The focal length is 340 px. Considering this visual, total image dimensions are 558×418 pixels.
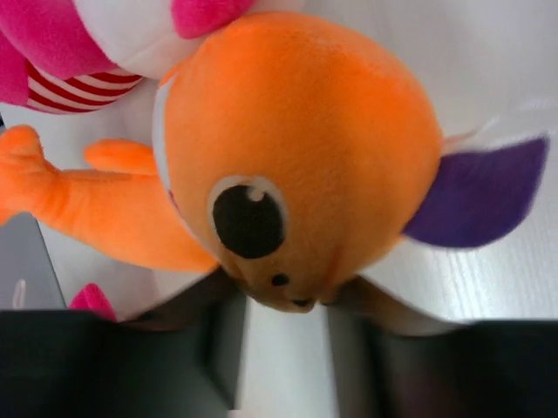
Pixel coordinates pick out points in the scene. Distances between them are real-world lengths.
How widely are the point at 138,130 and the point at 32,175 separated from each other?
3.40 inches

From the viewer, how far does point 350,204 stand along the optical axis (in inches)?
3.40

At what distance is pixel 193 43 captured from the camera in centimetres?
10.4

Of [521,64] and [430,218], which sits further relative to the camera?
[521,64]

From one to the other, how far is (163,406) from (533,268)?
0.17m

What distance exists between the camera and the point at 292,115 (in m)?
0.08

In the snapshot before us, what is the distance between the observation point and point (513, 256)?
0.16 metres

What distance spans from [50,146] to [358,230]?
0.871ft

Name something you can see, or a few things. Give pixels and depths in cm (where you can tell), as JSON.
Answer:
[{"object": "hot-pink striped toy", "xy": [79, 61]}, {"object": "orange fish toy", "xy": [296, 148], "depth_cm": 8.1}]

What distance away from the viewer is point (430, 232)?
0.10 metres

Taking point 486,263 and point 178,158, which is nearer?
point 178,158

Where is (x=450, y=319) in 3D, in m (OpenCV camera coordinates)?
(0.086, 0.056, 0.173)

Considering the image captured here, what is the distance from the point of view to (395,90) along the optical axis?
0.08 m

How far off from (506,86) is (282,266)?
13.6cm

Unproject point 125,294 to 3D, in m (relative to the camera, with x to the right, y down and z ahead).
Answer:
(-0.117, 0.064, 0.252)

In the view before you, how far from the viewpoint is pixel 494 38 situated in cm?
15.0

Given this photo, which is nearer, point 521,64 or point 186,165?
point 186,165

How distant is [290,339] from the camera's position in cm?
21.0
